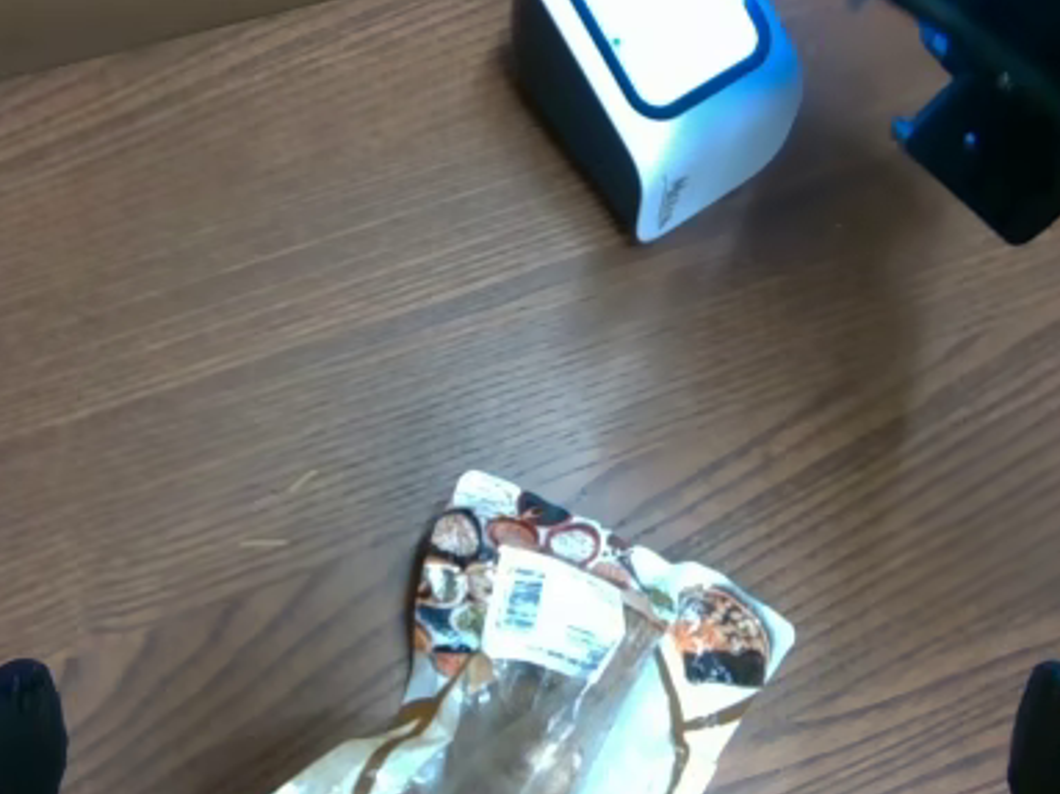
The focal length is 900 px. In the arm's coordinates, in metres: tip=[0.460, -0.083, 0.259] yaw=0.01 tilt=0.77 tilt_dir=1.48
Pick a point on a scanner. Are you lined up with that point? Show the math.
Scanner: at (657, 56)
Going straight down, the gripper lands at: (454, 692)
Error right in the picture ≈ 0.068 m
Error up in the picture ≈ 0.238 m
Picture right, in the arm's axes = (cos(yaw), sin(yaw)) = (cos(0.01), sin(0.01)) = (1.000, 0.010)
Picture up, in the arm's axes = (-sin(yaw), cos(yaw)) = (-0.010, 1.000)
Move = error right × picture right + error up × picture up = 0.068 × (1.000, 0.010) + 0.238 × (-0.010, 1.000) = (0.066, 0.239) m
Target = tip + move = (0.460, -0.083) + (0.066, 0.239) = (0.526, 0.156) m
Distance to move = √(0.066² + 0.239²) = 0.248 m
Lined up (within 0.02 m)? 0.248 ≥ 0.02, so no
